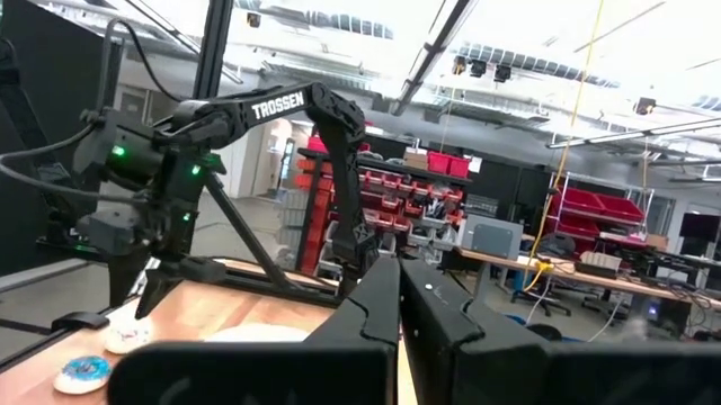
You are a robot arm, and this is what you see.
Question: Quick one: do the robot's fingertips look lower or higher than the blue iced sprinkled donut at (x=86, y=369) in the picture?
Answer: higher

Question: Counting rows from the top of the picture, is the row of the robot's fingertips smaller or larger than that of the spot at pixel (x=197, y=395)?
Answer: smaller

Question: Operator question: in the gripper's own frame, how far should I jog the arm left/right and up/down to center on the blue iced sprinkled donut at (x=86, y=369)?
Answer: 30.9 centimetres to the left; 24.9 centimetres down

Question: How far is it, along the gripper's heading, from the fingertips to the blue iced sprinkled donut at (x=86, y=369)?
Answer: 20.5 centimetres

